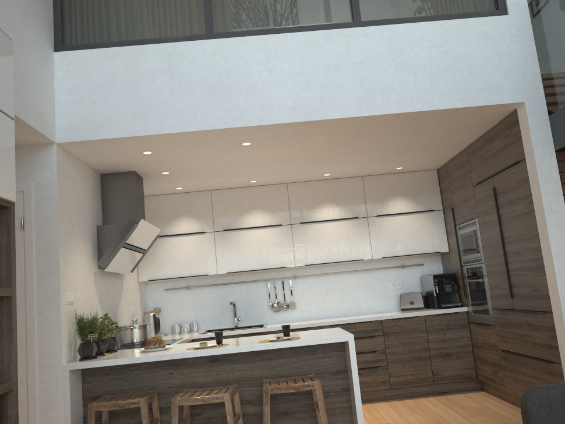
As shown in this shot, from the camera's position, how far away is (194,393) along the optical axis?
3.41m

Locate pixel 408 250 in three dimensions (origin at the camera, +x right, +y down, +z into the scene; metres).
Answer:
(1.40, 0.43, 5.73)

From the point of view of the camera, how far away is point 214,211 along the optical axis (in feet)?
18.9

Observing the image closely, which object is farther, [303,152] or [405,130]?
[303,152]

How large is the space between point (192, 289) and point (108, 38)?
9.89 ft

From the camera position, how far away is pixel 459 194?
208 inches

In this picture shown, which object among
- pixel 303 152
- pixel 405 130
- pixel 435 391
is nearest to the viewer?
pixel 405 130

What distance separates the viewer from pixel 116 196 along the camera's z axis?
464 centimetres

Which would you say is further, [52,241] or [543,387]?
[52,241]

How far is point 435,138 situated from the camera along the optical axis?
459cm

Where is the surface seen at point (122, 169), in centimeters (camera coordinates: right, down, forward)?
(-142, -38, 459)

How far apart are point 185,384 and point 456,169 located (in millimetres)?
3396

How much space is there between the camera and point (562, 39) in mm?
3628

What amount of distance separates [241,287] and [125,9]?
10.6 ft

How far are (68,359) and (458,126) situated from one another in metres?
3.49

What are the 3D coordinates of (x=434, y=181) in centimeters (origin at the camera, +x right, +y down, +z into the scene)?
(173, -35, 586)

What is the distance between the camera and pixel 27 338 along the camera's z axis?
3498 millimetres

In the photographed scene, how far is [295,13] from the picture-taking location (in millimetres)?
3967

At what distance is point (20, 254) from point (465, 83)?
3.43 metres

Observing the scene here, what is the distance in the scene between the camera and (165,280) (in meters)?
5.77

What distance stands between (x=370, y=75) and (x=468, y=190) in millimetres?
1855

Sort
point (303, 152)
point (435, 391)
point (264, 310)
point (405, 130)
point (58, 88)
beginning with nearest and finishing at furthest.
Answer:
1. point (58, 88)
2. point (405, 130)
3. point (303, 152)
4. point (435, 391)
5. point (264, 310)

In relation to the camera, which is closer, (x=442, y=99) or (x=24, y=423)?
(x=24, y=423)
